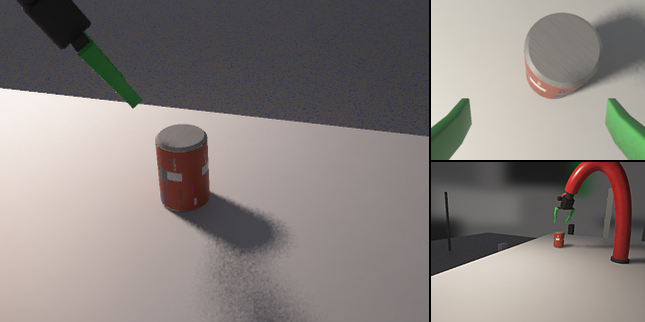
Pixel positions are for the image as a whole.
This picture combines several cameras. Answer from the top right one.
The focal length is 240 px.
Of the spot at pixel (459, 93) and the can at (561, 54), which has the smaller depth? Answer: Of the spot at pixel (459, 93) and the can at (561, 54), the shallower in depth is the can at (561, 54).
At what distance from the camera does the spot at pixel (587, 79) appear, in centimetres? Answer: The camera sees the spot at pixel (587, 79) at a depth of 21.6 cm.
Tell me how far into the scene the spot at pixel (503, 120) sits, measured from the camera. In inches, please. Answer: The distance between the lens and the spot at pixel (503, 120) is 12.3 in.
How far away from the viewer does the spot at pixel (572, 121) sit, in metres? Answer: The z-distance from the camera to the spot at pixel (572, 121) is 0.315 m.
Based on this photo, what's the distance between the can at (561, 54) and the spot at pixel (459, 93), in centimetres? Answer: Going straight from the can at (561, 54) to the spot at pixel (459, 93) covers 16.5 cm.
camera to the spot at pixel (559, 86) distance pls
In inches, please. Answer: The spot at pixel (559, 86) lies at roughly 8.4 in from the camera.
